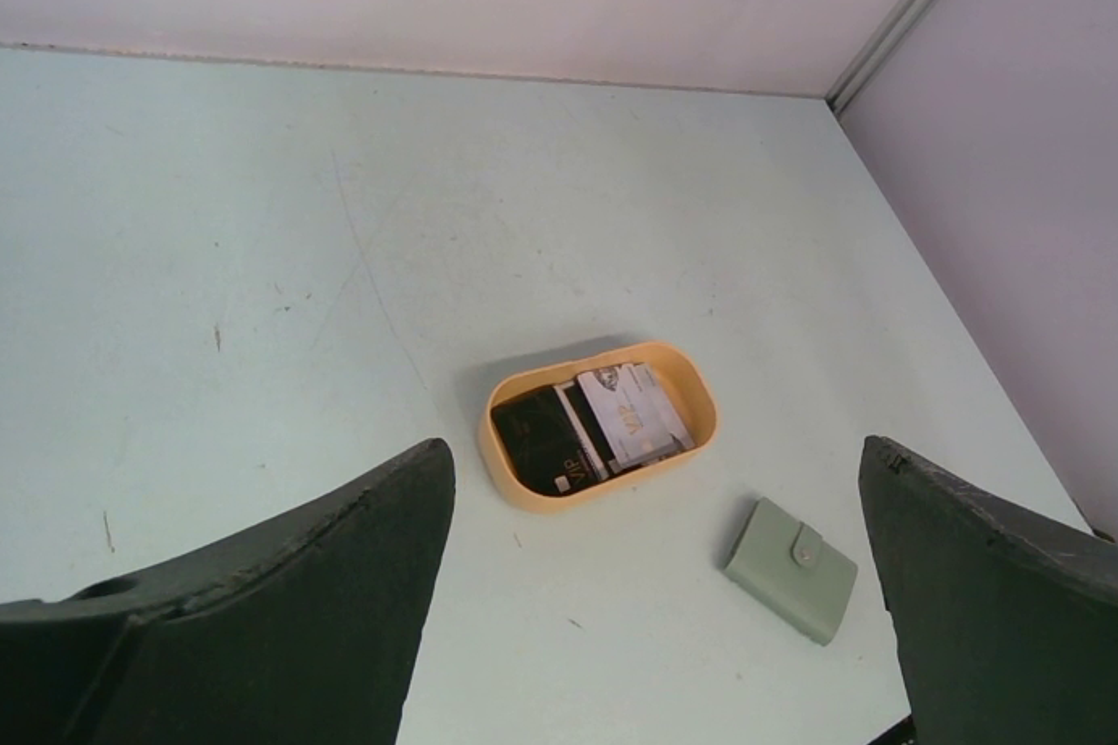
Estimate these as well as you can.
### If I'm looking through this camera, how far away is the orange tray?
601 mm.

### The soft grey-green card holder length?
107 mm.

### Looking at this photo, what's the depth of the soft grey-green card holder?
562 mm.

